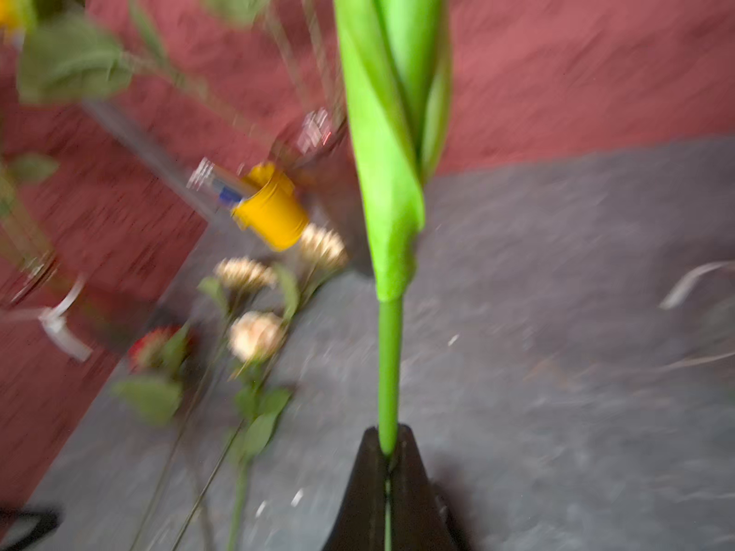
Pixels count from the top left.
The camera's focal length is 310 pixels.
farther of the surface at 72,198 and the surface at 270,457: The surface at 72,198
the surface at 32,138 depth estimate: 58.9 cm
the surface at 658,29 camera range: 31.6 cm
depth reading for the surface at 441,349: 37.0 cm
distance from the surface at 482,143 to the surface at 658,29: 22.3 cm
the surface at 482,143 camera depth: 48.8 cm
